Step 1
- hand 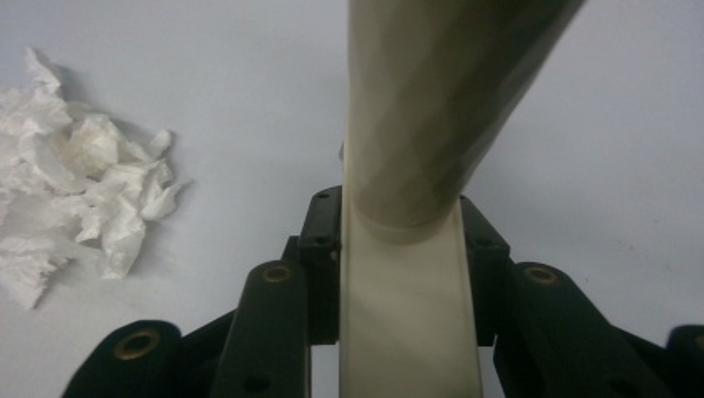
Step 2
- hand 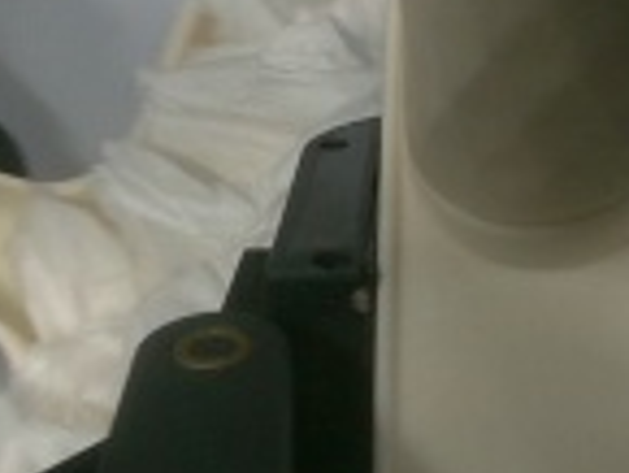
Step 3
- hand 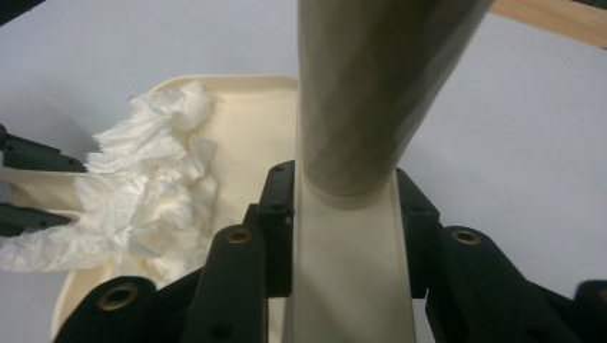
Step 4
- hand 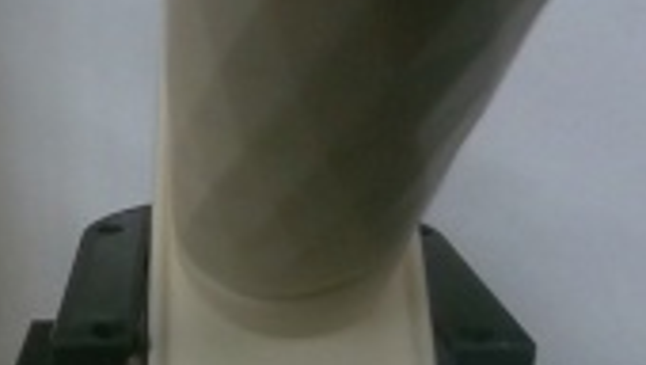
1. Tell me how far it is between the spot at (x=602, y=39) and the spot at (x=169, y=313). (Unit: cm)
22.5 cm
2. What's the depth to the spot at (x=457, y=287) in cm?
9.1 cm
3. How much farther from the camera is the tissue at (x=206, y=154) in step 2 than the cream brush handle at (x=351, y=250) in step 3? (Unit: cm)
8.6 cm
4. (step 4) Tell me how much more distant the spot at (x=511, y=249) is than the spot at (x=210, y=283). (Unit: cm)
15.1 cm
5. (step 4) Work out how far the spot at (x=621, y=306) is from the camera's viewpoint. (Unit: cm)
22.7 cm
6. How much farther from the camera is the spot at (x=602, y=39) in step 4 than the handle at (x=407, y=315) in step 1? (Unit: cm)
20.3 cm
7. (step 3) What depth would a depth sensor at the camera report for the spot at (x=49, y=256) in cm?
16.0 cm
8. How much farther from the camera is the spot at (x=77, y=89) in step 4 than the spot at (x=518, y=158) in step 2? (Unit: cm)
17.3 cm
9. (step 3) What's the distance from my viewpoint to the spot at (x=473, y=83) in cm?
26.8 cm
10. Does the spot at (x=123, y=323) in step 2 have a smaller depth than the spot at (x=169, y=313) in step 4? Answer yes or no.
no
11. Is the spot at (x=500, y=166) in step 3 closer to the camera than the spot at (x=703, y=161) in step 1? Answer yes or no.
no
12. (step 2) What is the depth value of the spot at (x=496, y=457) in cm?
7.3 cm
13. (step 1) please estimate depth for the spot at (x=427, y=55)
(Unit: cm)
4.2 cm
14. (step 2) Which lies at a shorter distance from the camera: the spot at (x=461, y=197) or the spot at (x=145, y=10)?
the spot at (x=461, y=197)
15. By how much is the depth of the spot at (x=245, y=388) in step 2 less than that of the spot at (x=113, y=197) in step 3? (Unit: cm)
9.2 cm
